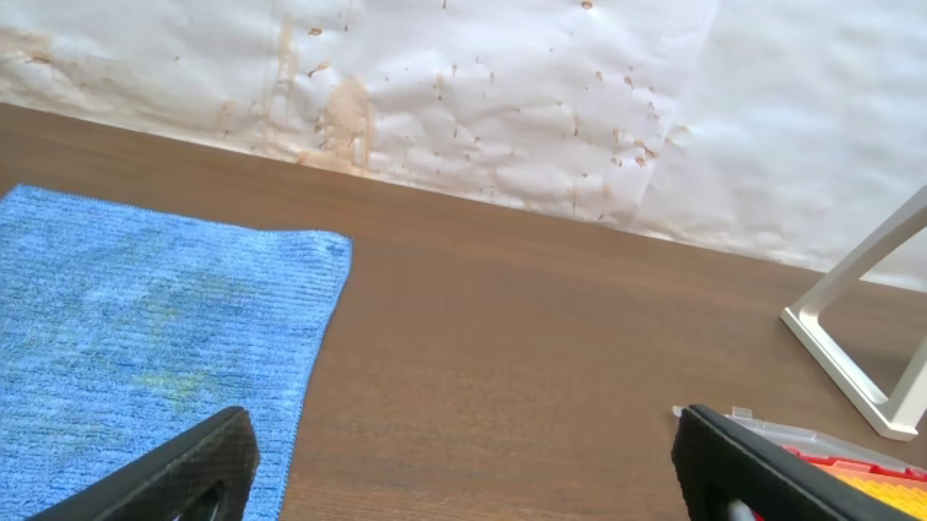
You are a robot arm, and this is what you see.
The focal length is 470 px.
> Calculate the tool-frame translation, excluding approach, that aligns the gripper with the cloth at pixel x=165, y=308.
left by 220 millimetres; down by 106 millimetres
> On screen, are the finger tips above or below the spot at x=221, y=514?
above
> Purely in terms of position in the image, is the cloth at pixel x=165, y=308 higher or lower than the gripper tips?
higher
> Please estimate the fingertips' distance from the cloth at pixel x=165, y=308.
316 millimetres
